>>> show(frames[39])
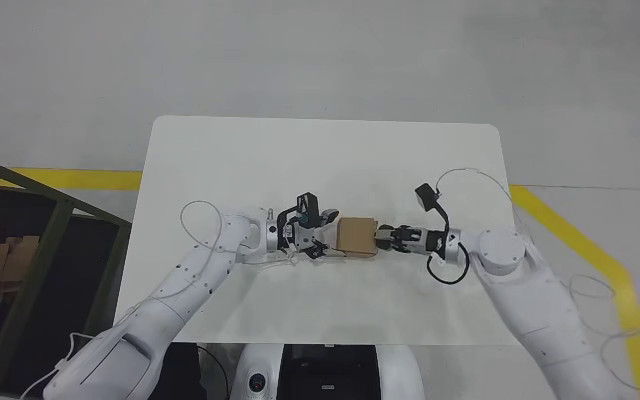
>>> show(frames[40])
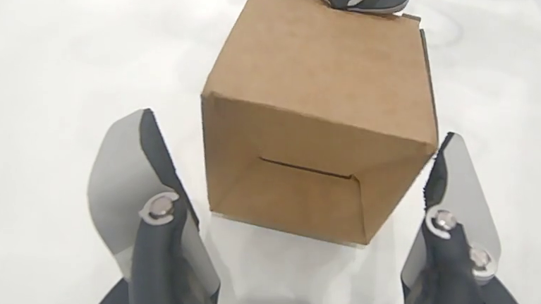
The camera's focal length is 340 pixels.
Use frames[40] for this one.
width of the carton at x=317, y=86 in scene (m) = 0.078
